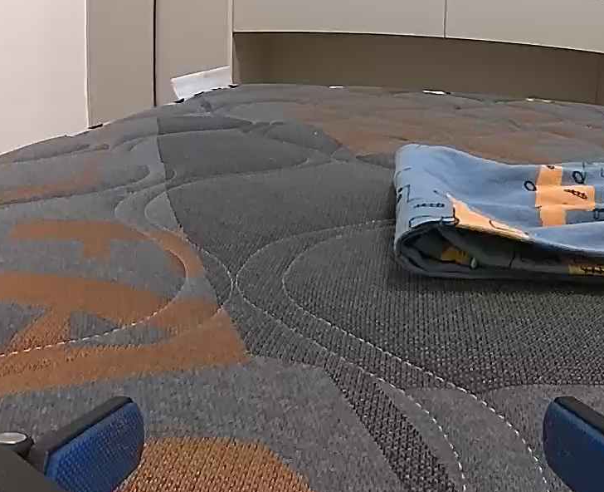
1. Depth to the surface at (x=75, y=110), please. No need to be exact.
Depth: 82 inches.
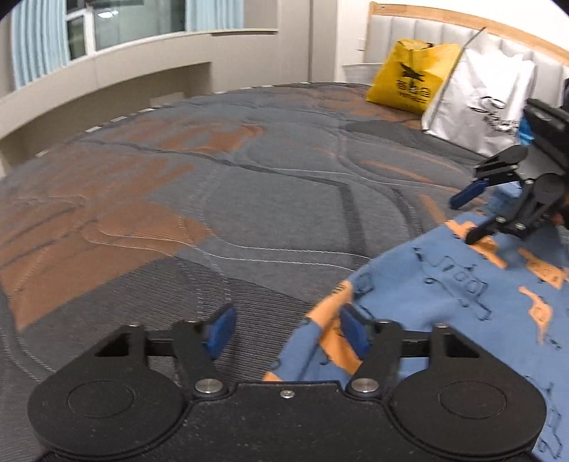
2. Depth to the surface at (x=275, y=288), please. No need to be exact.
Depth: 8 inches.
